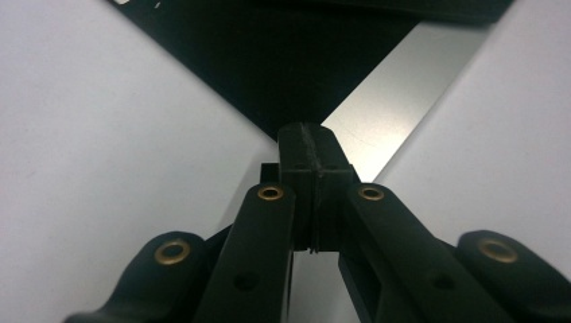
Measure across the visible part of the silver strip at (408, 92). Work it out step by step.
Real span ≈ 3.0 cm
Edges: (378, 66), (429, 110)
Span in pixels = √((429 − 378)² + (110 − 66)²) = 67 px
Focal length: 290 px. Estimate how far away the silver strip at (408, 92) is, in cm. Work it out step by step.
Distance from the camera = focal length × real span ÷ span in pixels = 290 × 3.0 ÷ 67 = 13.0 cm
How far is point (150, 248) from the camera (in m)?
0.061
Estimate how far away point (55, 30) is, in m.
0.127
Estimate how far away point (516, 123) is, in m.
0.130
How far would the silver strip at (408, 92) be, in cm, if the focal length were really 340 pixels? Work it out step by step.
Distance from the camera = focal length × real span ÷ span in pixels = 340 × 3.0 ÷ 67 = 15.2 cm
